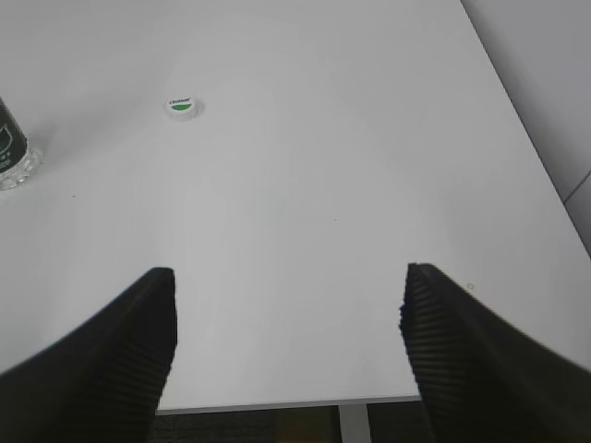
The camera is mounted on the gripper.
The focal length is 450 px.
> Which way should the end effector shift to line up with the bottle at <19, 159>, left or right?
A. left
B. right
A. left
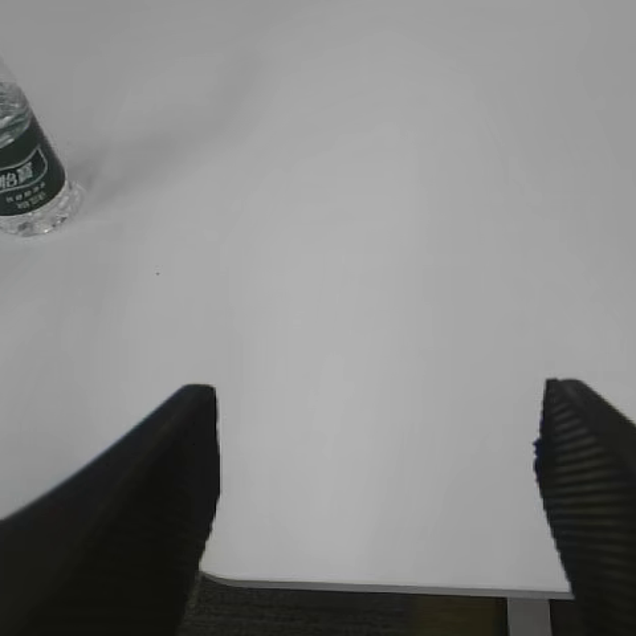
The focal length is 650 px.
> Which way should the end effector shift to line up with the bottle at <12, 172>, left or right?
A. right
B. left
B. left
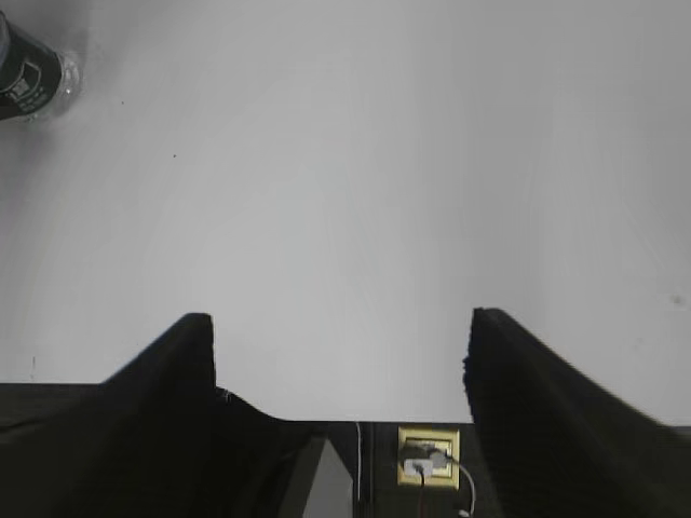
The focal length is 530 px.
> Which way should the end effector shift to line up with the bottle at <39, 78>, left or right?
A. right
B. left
B. left
